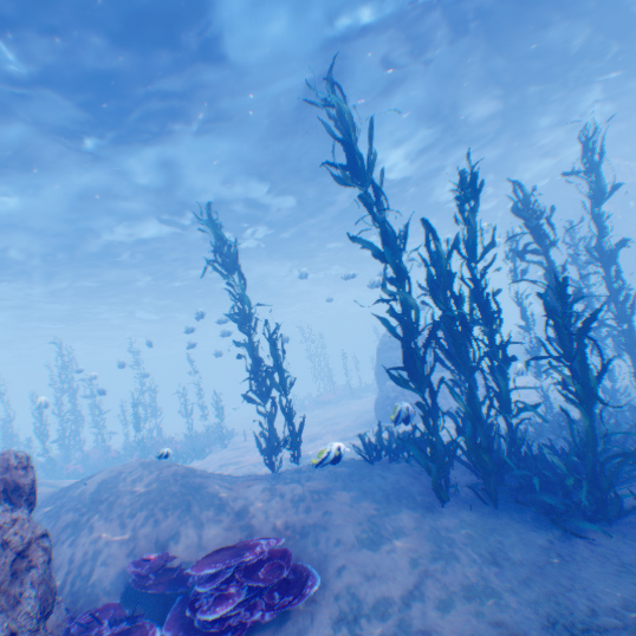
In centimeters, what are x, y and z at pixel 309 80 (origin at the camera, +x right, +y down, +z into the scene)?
(-31, -792, 1320)

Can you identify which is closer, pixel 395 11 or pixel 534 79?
pixel 395 11

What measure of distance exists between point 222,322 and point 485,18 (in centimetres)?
1399

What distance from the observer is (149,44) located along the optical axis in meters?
10.6

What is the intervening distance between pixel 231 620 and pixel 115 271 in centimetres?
2655

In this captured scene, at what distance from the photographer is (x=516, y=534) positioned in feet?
17.6

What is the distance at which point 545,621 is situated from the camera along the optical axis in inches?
152

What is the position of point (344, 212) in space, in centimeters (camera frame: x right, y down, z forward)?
(170, -677, 2495)

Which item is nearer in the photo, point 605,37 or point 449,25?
point 449,25

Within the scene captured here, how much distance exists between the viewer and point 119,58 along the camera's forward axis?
426 inches

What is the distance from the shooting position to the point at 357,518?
19.8 ft

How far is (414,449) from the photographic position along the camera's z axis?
633 cm

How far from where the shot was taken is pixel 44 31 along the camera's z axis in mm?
9654

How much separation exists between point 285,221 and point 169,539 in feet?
68.2

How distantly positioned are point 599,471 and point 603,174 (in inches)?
1088

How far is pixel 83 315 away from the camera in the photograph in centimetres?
3569

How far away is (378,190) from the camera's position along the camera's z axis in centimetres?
669

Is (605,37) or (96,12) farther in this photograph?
(605,37)

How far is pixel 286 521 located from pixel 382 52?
1387 cm

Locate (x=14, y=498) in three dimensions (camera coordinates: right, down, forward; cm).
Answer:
(-401, 239, 481)

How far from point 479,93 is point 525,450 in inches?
598

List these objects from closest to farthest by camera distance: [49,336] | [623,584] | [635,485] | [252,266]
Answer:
[623,584]
[635,485]
[252,266]
[49,336]

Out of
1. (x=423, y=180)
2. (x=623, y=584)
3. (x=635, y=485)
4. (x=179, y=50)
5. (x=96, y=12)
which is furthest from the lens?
(x=423, y=180)
